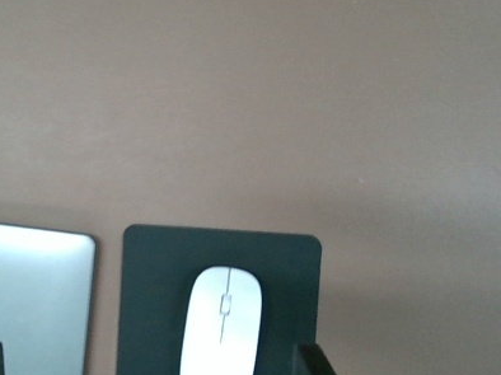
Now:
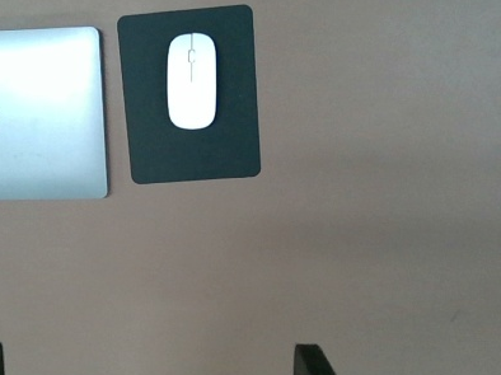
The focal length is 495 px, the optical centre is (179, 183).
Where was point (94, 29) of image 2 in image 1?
[89, 239]
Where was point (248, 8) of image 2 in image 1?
[316, 241]
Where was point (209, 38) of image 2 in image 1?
[254, 279]
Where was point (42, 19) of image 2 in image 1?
[17, 212]
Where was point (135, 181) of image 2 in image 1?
out of view
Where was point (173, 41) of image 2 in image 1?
[201, 275]
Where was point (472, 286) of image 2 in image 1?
out of view
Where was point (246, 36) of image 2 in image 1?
[308, 280]
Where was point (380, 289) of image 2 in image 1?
out of view
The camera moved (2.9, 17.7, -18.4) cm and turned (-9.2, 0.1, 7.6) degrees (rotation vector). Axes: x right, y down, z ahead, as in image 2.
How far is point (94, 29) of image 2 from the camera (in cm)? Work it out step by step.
In image 1: (89, 239)
Lens distortion: small
Without the rotation = (89, 239) rotated by (9.2, -0.1, -7.6) degrees = (92, 171)
Disparity in y = 171 - 29 = 142 px
Pixels from centre = 171 - 183 = -12 px
Depth = (focal length * move down - pixels from centre * move ahead) / disparity = (495 * 17.7 - (-12) * (-18.4)) / 142 = (8761.5 - 220.8) / 142 = 8540.7 / 142 = 60.1 cm
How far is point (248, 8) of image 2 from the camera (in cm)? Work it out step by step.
In image 1: (316, 241)
Lens distortion: small
Without the rotation = (316, 241) rotated by (9.2, -0.1, -7.6) degrees = (316, 143)
Disparity in y = 143 - 8 = 135 px
Pixels from centre = 143 - 183 = -40 px
Depth = (focal length * move down - pixels from centre * move ahead) / disparity = (495 * 17.7 - (-40) * (-18.4)) / 135 = (8761.5 - 736) / 135 = 8025.5 / 135 = 59.4 cm
